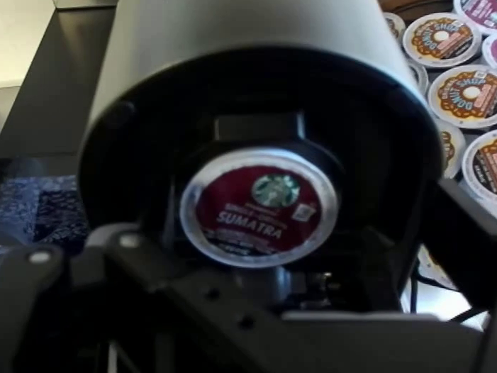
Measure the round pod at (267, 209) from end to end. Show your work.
Actual size ≈ 5.0 cm
Edge pixels: (185, 187), (333, 228)
Size in pixels = √((333 − 185)² + (228 − 187)²) = 154 px
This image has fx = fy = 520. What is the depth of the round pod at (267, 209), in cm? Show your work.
Distance from the camera = focal length × actual size / size in pixels = 520 × 5.0 / 154 = 16.9 cm
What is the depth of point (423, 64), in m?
0.365
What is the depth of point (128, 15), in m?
0.188
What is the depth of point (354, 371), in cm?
8.2
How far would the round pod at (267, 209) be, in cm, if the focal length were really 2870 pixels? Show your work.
Distance from the camera = focal length × actual size / size in pixels = 2870 × 5.0 / 154 = 93.2 cm
